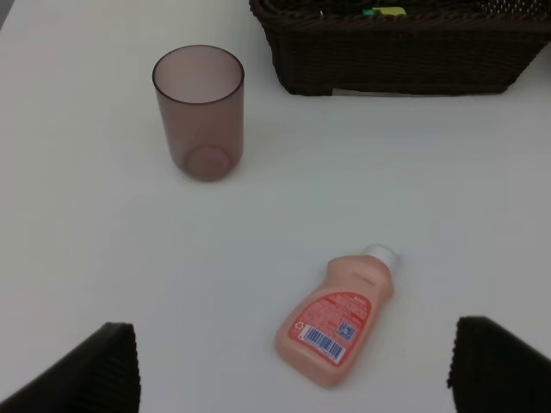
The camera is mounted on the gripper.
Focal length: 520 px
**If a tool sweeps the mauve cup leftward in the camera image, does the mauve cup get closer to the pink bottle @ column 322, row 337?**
no

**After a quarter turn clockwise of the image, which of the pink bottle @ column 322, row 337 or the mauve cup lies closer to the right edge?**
the mauve cup

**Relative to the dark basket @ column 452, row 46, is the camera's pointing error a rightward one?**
no

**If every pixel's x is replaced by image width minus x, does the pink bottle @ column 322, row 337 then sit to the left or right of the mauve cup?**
left

